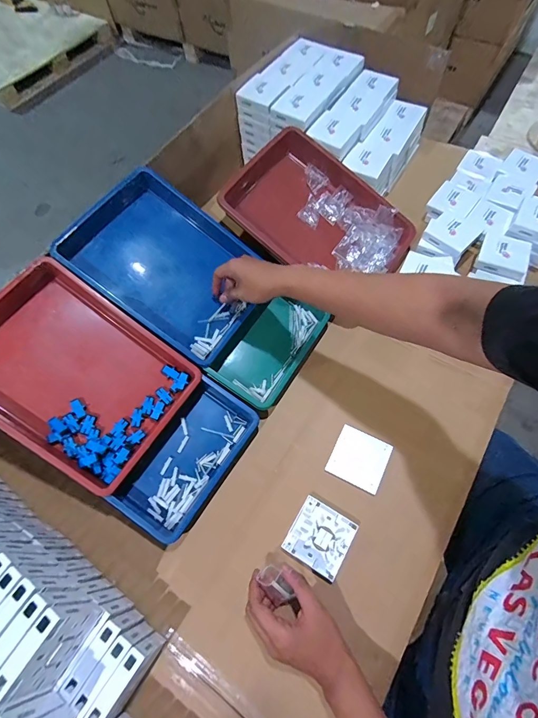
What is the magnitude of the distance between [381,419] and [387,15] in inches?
50.69

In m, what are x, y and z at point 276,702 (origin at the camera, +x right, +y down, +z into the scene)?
(0.011, 0.450, 0.466)

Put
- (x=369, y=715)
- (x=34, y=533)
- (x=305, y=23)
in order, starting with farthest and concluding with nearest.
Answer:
(x=305, y=23) → (x=34, y=533) → (x=369, y=715)

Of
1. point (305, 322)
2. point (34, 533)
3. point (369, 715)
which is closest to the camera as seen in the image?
point (369, 715)

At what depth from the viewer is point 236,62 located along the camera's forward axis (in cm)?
142.4

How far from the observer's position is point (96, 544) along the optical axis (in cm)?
55.3

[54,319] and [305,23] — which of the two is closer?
[54,319]

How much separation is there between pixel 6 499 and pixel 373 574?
1.862ft

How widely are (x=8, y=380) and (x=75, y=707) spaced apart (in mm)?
429

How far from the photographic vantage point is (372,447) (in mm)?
598

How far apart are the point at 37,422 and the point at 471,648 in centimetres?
61.4

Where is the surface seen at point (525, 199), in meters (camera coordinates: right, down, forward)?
(0.514, -0.319, 0.724)

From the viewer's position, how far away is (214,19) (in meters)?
2.134

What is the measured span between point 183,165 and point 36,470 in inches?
26.58

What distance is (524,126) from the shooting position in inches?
78.67

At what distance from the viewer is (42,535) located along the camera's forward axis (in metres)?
0.523

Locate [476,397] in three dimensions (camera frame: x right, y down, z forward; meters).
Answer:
(0.354, 0.067, 0.614)

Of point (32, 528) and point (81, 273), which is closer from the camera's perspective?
point (32, 528)

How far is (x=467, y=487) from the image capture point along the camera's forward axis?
21.56 inches

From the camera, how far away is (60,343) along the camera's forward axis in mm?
580

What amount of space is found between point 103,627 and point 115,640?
2.2 centimetres

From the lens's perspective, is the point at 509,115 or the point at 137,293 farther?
the point at 509,115

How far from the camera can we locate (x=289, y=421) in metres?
0.627
